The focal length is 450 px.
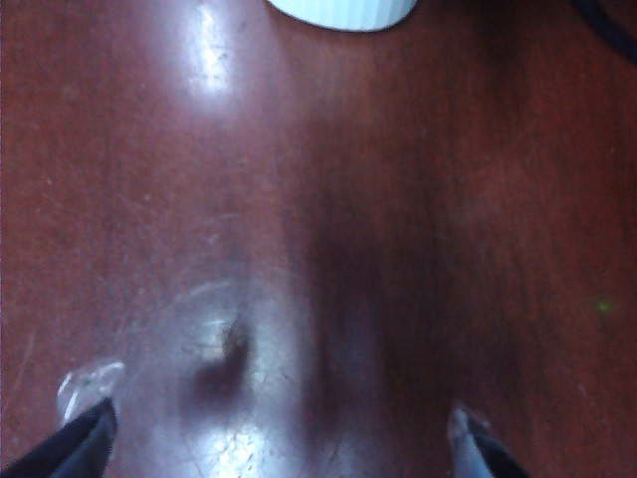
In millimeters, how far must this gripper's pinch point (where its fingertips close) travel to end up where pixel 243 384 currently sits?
94

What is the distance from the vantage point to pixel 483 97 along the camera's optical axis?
0.737ft

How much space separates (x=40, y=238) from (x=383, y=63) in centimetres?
18.3

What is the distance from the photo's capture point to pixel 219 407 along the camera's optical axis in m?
0.200

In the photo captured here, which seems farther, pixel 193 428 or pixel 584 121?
pixel 584 121

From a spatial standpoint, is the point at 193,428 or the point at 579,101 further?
the point at 579,101

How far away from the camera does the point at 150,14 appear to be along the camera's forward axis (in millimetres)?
224

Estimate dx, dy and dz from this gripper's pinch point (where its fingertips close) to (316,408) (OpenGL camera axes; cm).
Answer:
(0.7, -3.1, -8.8)

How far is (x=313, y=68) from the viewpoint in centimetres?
22.3

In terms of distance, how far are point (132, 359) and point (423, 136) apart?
0.171m

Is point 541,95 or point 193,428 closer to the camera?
point 193,428

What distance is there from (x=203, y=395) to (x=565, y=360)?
0.544 feet

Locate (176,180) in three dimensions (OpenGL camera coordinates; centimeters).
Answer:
(-7.1, 2.9, -21.4)

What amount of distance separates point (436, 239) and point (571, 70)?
4.42 inches

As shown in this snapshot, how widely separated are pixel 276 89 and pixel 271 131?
22mm

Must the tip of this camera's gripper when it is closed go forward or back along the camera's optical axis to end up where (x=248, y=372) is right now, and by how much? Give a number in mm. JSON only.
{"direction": "forward", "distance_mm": 89}

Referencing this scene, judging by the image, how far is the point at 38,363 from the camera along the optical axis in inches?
7.89

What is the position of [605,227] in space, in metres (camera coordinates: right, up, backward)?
(0.135, 0.007, -0.218)

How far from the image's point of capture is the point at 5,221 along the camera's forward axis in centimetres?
20.9

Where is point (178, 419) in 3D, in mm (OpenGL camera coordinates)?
(-65, -78, -199)

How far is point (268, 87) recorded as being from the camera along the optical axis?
22.1 centimetres

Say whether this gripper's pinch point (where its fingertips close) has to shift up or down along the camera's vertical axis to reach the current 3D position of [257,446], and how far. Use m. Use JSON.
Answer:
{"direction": "down", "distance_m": 0.046}

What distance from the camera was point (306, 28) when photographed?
226 millimetres

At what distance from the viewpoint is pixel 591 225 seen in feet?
0.715

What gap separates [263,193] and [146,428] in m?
0.117
